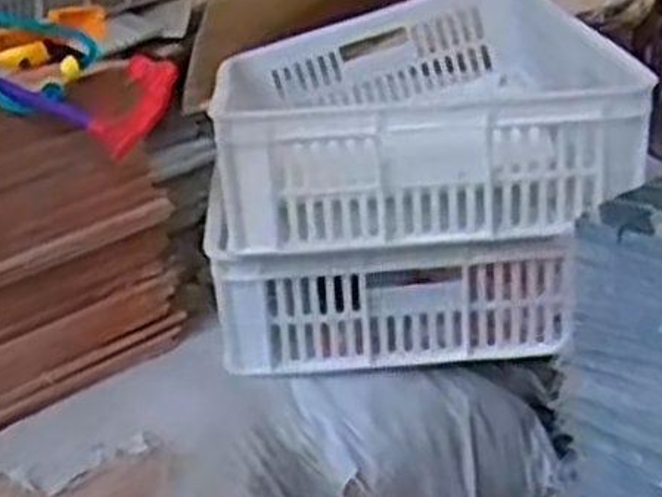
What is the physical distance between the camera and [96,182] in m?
1.12

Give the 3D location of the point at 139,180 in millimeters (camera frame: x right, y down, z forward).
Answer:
(-195, -69, 1160)

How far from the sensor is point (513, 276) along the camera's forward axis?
1196 mm

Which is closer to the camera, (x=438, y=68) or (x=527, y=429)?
(x=527, y=429)

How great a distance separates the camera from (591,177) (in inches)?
44.65

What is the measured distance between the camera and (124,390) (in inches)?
45.23

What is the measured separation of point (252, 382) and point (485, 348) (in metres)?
0.25

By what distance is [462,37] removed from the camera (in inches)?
66.81

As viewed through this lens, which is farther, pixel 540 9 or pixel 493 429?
pixel 540 9

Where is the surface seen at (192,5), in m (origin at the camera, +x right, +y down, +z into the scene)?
(-0.225, -0.394, 1.851)

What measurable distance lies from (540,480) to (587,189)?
0.35 metres

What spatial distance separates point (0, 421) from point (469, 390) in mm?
493

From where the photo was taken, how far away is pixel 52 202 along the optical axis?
1.11 m

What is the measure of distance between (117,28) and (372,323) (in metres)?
0.79

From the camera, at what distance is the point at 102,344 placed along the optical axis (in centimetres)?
120.6

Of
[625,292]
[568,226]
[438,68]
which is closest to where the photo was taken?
[625,292]

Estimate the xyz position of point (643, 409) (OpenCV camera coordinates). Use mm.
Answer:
(279, 144, 1040)

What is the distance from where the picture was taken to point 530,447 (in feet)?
4.20

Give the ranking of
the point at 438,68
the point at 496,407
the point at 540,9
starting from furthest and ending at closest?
the point at 438,68, the point at 540,9, the point at 496,407

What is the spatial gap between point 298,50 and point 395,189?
567mm

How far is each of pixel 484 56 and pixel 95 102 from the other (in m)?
0.78

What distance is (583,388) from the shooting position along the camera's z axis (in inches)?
43.14

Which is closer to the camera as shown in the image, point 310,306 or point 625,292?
point 625,292
